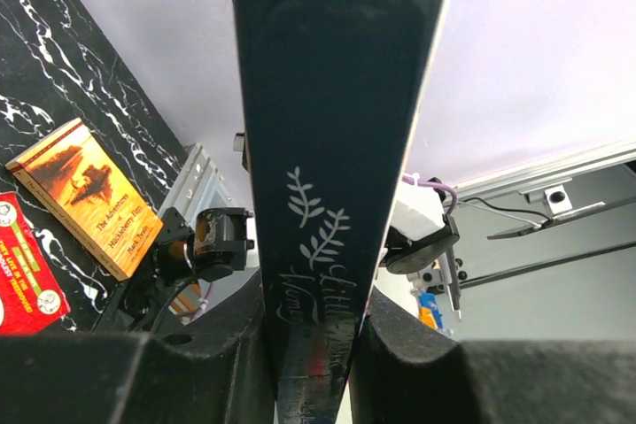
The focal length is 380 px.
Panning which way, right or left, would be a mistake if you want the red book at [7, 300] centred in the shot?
right

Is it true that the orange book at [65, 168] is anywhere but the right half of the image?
yes

